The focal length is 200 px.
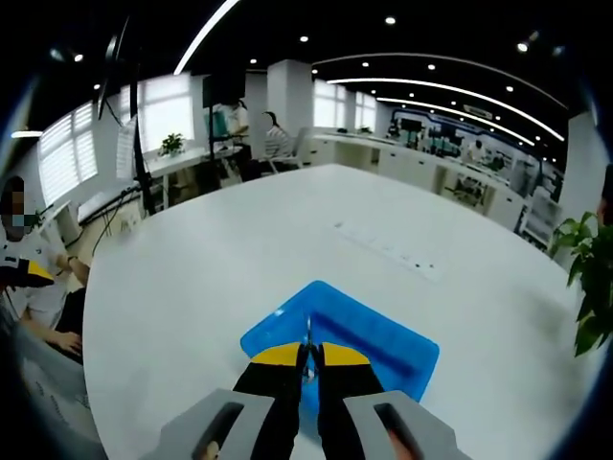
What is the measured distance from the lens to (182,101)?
100.62 inches

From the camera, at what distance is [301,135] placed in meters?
2.089

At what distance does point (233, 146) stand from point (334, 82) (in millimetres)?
4009

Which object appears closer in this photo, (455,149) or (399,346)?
(399,346)

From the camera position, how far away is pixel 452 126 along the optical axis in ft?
10.604

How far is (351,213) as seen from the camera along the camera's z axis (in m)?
0.526

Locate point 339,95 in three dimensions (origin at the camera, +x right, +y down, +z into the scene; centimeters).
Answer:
(81.6, -402.8, 430.8)

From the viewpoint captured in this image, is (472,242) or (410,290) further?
(472,242)

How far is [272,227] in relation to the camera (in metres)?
0.451

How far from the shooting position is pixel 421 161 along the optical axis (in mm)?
1931

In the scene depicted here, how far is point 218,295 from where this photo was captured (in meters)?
0.281

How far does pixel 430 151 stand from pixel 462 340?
5096mm

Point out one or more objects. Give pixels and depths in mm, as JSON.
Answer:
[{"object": "container", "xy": [378, 341], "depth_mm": 206}]

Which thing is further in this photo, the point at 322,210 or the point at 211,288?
the point at 322,210

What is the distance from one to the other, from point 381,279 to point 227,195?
1.839 feet

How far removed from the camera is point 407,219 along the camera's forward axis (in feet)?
1.667

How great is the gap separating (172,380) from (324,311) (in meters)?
0.214

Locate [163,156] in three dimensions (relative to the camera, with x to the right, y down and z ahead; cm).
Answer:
(-218.5, -133.2, 224.3)
